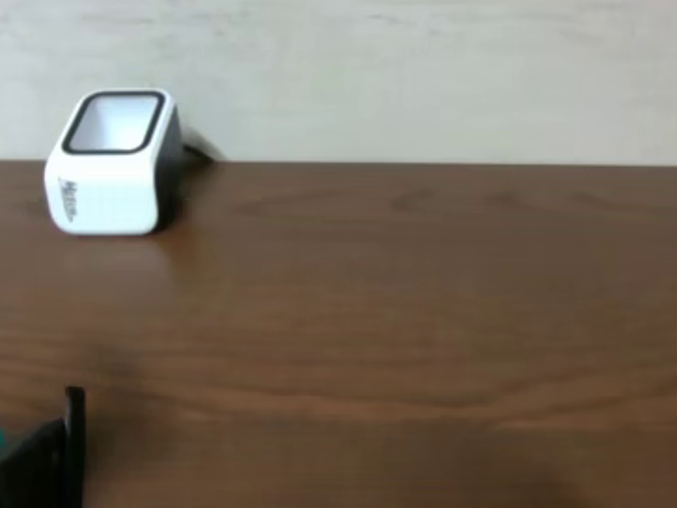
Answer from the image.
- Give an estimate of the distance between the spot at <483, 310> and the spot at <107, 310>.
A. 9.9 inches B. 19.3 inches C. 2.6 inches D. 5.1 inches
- A. 9.9 inches
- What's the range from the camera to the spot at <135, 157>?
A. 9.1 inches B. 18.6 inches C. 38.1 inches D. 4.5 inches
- B. 18.6 inches
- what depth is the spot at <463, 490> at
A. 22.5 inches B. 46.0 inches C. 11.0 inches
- C. 11.0 inches
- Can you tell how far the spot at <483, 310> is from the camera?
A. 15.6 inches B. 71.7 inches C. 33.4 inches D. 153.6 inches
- A. 15.6 inches
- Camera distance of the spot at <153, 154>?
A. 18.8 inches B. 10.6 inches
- A. 18.8 inches
